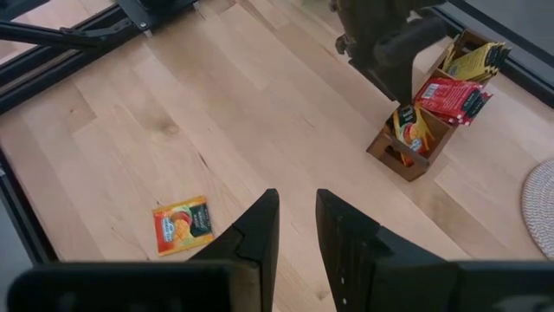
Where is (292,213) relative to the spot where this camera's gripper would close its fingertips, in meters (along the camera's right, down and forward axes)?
(0.012, 0.065, 0.288)

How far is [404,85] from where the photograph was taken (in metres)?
0.33

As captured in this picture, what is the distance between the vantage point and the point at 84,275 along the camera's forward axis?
34 millimetres

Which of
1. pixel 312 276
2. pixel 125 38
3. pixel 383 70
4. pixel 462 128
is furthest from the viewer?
pixel 125 38

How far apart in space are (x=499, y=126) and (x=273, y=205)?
1.642 feet

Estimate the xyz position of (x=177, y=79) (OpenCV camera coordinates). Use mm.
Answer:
(-171, -129, 485)

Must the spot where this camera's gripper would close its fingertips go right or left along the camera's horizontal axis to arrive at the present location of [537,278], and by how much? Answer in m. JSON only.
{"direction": "right", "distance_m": 0.023}

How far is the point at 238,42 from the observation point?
0.51 metres

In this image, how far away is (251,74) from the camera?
1.591 feet

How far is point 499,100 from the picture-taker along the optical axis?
0.45 meters

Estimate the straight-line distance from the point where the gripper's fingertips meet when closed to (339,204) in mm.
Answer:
22

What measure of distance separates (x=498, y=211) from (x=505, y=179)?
5.1cm

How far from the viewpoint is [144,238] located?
0.39 meters

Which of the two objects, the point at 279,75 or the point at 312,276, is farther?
the point at 279,75

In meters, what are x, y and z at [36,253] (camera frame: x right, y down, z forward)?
(-0.330, 0.137, 0.384)

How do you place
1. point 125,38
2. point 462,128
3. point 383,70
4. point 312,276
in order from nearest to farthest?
point 383,70
point 312,276
point 462,128
point 125,38

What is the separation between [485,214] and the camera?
39.0 cm

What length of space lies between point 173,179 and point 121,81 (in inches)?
8.28

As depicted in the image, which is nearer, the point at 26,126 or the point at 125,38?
the point at 26,126

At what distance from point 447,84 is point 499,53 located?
0.08 meters

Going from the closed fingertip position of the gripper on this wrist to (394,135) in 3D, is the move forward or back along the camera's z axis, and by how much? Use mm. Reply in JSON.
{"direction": "forward", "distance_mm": 269}

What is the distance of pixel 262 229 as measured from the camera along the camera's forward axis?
0.235ft

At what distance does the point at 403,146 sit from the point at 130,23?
0.51 metres

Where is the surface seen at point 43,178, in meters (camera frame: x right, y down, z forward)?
(-0.355, 0.036, 0.426)

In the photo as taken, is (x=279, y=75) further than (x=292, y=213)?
Yes

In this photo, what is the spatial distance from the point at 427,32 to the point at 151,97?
16.18 inches

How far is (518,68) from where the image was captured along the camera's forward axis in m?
0.45
